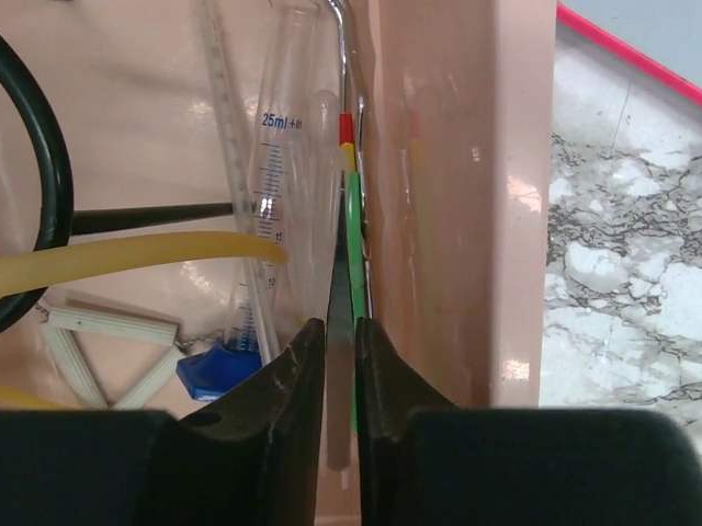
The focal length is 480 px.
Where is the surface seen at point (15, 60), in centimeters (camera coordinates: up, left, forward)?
(3.9, 6.5, 9.4)

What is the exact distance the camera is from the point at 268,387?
0.293 ft

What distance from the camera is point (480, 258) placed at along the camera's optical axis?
0.317 ft

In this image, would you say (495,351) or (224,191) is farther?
(224,191)

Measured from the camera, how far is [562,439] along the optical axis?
0.107 feet

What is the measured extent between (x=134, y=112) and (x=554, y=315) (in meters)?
0.230

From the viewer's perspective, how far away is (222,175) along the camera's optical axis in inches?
8.69

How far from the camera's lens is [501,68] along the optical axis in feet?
0.268

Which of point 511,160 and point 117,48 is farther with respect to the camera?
point 117,48

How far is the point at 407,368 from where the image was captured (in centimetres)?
10.0

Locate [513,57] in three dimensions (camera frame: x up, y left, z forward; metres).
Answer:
(0.036, -0.028, 0.081)

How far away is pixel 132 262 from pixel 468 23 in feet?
0.285

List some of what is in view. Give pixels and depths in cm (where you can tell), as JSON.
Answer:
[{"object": "bin wall", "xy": [457, 197]}, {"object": "pale clay triangle", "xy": [105, 345], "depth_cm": 23.7}, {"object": "spatula", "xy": [341, 296], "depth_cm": 20.5}, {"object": "tan rubber tube", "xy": [86, 263], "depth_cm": 10.2}, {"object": "black ring tripod", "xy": [52, 186]}]

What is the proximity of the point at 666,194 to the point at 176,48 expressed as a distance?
9.78 inches

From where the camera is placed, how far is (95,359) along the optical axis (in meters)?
0.238

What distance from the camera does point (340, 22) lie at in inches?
7.75

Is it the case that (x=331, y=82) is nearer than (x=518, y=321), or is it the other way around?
(x=518, y=321)

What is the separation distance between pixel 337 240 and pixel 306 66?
78 millimetres
